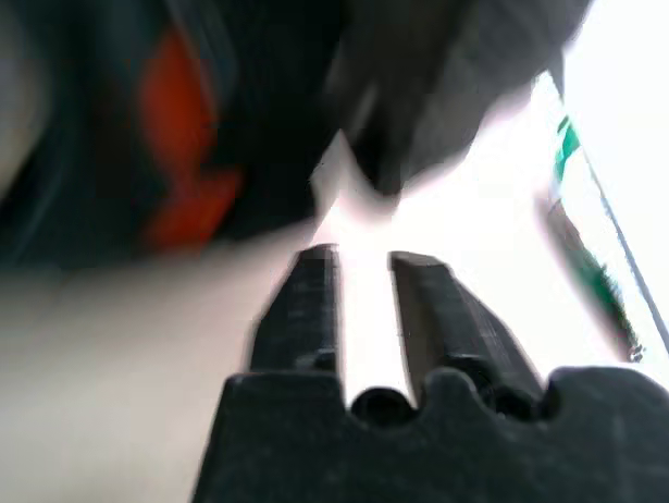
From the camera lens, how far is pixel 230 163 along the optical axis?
12.5 centimetres

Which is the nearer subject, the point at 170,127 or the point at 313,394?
the point at 313,394

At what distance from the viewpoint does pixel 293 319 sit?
0.075m

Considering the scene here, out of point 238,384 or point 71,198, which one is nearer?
point 238,384

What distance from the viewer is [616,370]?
6.4cm

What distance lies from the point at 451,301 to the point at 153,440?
0.090 m

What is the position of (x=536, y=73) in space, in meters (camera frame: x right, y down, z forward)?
(0.068, -0.060, 0.142)

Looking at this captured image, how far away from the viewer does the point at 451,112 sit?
0.133 meters

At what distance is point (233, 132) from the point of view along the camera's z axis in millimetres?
120

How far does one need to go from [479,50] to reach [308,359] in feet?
0.341

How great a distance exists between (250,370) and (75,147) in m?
0.080

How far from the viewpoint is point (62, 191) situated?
0.371ft

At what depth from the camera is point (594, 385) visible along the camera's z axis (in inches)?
2.38

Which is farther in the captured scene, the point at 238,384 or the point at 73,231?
the point at 73,231

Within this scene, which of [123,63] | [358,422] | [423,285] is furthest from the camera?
[123,63]

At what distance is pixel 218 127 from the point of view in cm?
11.8

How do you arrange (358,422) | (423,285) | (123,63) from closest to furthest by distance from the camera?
(358,422) < (423,285) < (123,63)

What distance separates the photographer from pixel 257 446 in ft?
0.172

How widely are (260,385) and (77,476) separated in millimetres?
75

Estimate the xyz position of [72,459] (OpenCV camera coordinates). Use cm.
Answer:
(-6.4, 5.1, 10.3)

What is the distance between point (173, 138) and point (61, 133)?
0.027 meters

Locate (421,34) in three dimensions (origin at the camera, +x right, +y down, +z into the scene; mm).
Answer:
(24, -59, 115)

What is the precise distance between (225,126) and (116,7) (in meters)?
0.037
